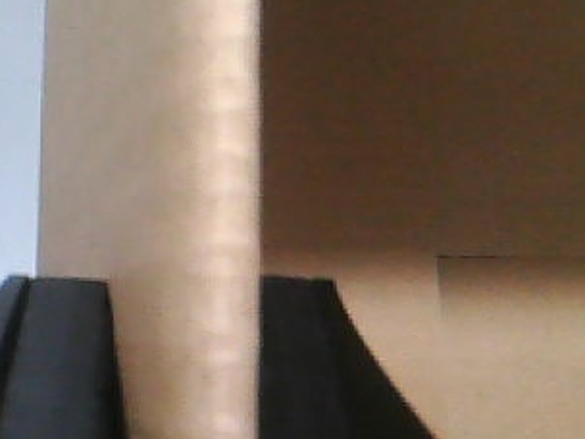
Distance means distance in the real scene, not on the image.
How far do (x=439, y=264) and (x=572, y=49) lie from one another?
110 mm

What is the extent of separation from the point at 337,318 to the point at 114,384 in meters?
0.024

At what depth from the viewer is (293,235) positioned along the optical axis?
0.337 m

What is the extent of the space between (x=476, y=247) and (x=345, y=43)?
0.291ft

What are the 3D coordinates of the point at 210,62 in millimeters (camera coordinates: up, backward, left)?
(15, -93, 8)

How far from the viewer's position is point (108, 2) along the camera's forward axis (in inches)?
4.74

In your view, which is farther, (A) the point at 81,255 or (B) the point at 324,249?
(B) the point at 324,249

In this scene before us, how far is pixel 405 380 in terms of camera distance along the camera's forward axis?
0.347 meters

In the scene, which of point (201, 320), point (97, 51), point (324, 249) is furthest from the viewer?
point (324, 249)

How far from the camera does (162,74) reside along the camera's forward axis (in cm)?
9.9

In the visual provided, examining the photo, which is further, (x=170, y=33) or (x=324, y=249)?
(x=324, y=249)

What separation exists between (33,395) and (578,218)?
12.80 inches

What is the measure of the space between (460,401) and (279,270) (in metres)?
0.078

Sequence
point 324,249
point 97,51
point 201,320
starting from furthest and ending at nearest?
point 324,249 > point 97,51 > point 201,320

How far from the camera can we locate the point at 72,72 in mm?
143

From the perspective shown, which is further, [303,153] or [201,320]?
[303,153]

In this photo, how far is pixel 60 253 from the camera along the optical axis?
0.146 metres

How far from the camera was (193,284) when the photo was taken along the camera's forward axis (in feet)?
0.297

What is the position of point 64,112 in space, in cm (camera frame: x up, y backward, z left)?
(1.7, -15.0, 3.7)

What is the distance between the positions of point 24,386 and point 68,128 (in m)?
0.063

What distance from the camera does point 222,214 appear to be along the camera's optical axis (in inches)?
3.55

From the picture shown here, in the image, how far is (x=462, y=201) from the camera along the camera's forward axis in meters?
0.365

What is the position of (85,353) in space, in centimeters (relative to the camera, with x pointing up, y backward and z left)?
(-1.4, -9.6, 2.1)
